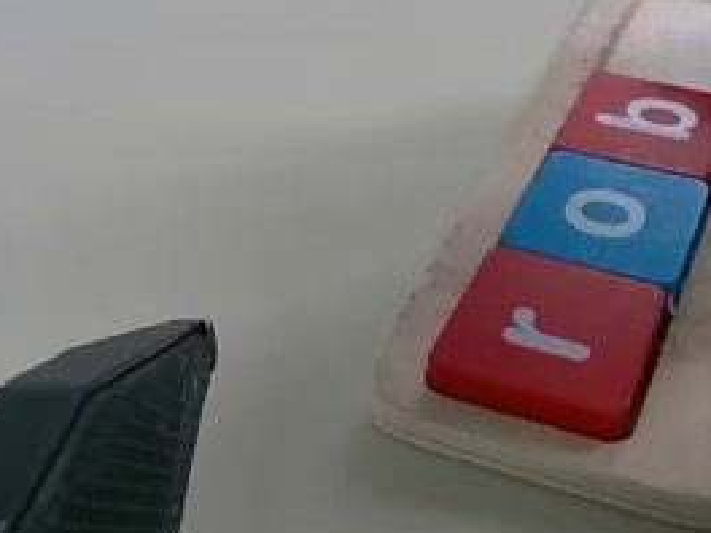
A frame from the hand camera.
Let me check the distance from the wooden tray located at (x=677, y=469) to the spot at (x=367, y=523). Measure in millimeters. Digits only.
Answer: 49
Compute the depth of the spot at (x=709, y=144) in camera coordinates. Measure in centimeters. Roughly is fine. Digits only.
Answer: 22
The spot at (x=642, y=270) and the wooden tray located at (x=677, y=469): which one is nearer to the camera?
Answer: wooden tray located at (x=677, y=469)
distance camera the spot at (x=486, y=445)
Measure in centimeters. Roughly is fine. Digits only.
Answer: 17
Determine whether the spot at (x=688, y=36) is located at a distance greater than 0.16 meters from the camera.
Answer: yes
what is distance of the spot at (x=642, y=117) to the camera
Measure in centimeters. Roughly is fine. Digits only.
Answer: 23
